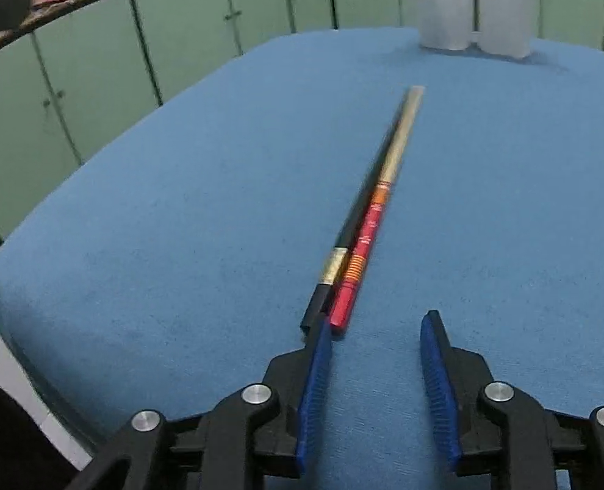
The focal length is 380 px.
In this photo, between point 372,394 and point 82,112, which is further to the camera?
point 82,112

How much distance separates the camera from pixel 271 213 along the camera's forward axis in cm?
19.6

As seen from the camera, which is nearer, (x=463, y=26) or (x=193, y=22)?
(x=463, y=26)

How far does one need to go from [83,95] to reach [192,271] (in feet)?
4.529

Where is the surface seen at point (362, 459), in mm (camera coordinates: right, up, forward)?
(15, -65, 99)

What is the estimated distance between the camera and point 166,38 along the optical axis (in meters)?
1.339

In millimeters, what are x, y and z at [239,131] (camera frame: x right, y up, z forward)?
(-52, 88, 286)

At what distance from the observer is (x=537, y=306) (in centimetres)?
11.9

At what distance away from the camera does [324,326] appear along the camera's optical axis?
120mm

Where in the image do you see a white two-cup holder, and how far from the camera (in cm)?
[475, 1], 32.5 cm

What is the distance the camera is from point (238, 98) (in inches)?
13.99

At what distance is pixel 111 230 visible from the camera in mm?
222

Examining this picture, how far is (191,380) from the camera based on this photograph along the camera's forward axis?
13.1 centimetres

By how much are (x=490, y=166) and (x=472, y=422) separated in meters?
0.163

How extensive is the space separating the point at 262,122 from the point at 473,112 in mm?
164

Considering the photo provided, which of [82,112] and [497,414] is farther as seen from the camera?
[82,112]

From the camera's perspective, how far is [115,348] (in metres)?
0.150

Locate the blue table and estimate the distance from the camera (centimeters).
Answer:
[557,208], 15.3 centimeters

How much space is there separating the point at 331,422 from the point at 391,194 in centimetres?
11.9
